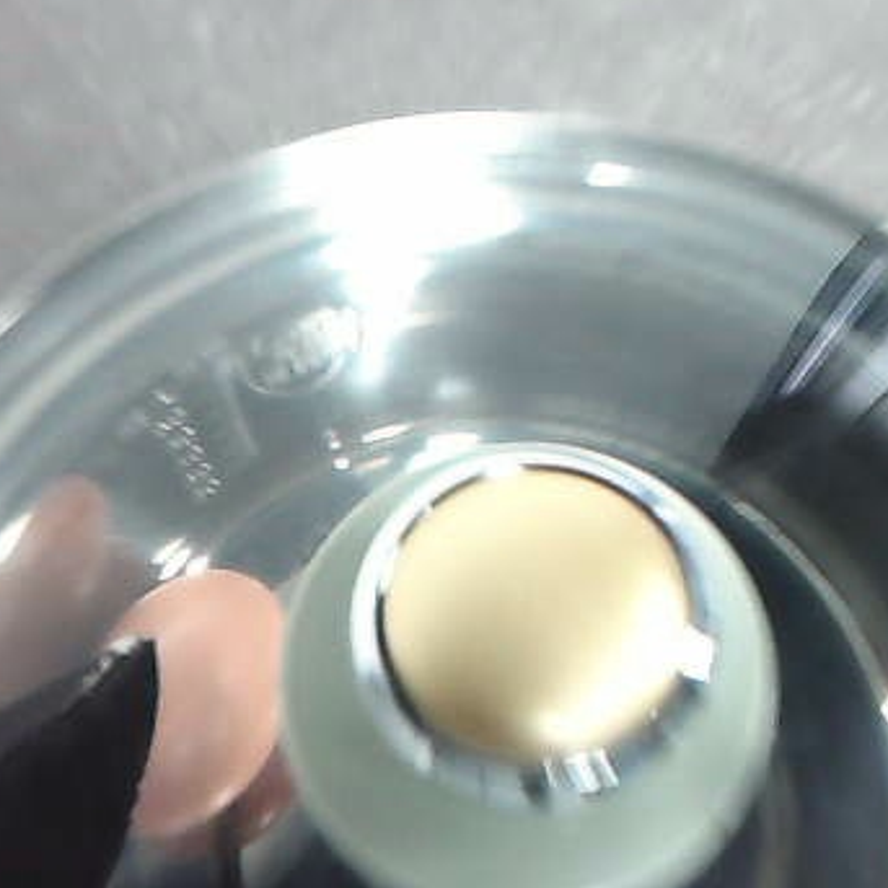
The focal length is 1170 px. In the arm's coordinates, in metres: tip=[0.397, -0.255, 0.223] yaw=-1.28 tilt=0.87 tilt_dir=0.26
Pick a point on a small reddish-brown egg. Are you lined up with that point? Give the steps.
Small reddish-brown egg: pixel (216, 697)
Spot straight below the gripper: (551, 725)
Gap right in the picture ≈ -0.072 m
Gap up in the picture ≈ 0.036 m
Picture right, in the arm's axes = (cos(yaw), sin(yaw)) = (cos(-1.28), sin(-1.28)) = (0.287, -0.958)
Picture up, in the arm's axes = (-sin(yaw), cos(yaw)) = (0.958, 0.287)
Move = gap right × picture right + gap up × picture up = -0.072 × (0.287, -0.958) + 0.036 × (0.958, 0.287) = (0.014, 0.079) m
Goal = tip + move = (0.397, -0.255) + (0.014, 0.079) = (0.411, -0.176) m
Length of the move = √(0.014² + 0.079²) = 0.080 m
Lined up (within 0.02 m)? 0.080 ≥ 0.02, so no
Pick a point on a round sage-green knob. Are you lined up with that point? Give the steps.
Round sage-green knob: pixel (529, 692)
Spot straight below the gripper: (551, 725)
Gap right in the picture ≈ -0.003 m
Gap up in the picture ≈ 0.004 m
Picture right, in the arm's axes = (cos(yaw), sin(yaw)) = (cos(-1.28), sin(-1.28)) = (0.287, -0.958)
Picture up, in the arm's axes = (-sin(yaw), cos(yaw)) = (0.958, 0.287)
Move = gap right × picture right + gap up × picture up = -0.003 × (0.287, -0.958) + 0.004 × (0.958, 0.287) = (0.003, 0.004) m
Goal = tip + move = (0.397, -0.255) + (0.003, 0.004) = (0.400, -0.251) m
Length of the move = √(0.003² + 0.004²) = 0.005 m
Lined up (within 0.02 m)? 0.005 < 0.02, so yes
